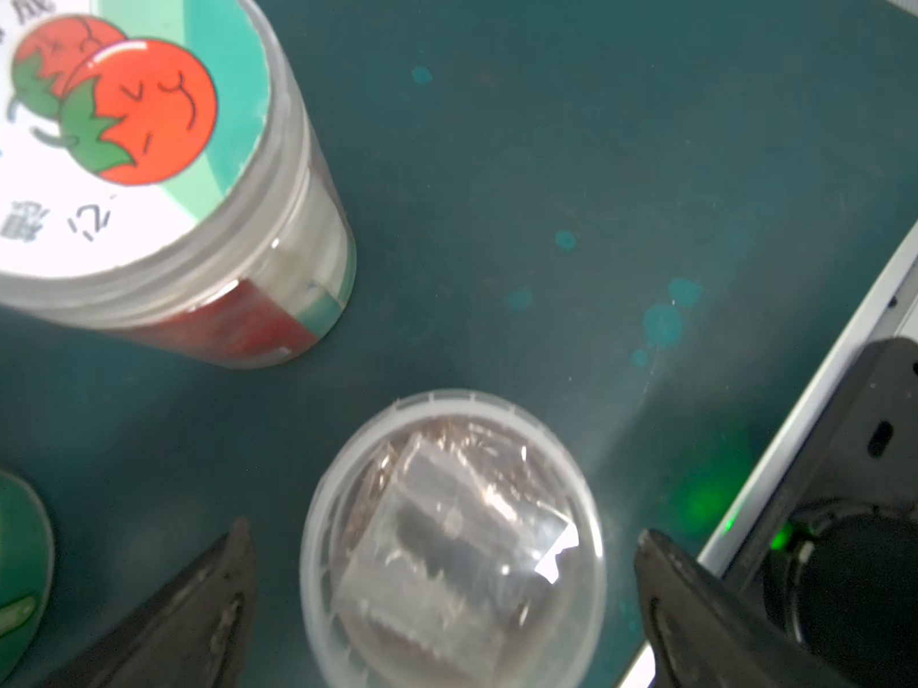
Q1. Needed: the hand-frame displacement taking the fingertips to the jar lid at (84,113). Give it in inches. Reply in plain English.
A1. Estimate: 2.9 inches left, 3.5 inches up and 1.0 inches forward.

